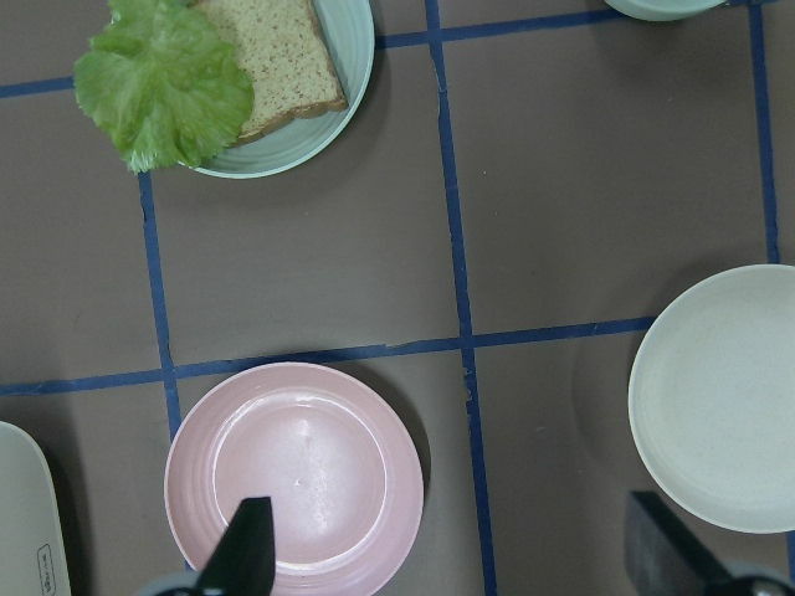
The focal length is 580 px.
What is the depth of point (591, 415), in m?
0.460
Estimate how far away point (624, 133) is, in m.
0.451
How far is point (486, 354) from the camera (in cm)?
46.2
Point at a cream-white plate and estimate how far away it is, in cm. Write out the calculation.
Pixel: (721, 397)
Opposite edges: (711, 277), (711, 523)
Apparent span = 523 - 277 = 246 px
Actual span: about 18.8 cm
Distance from the camera = focal length * actual span / apparent span = 580 * 18.8 / 246 = 44.3 cm
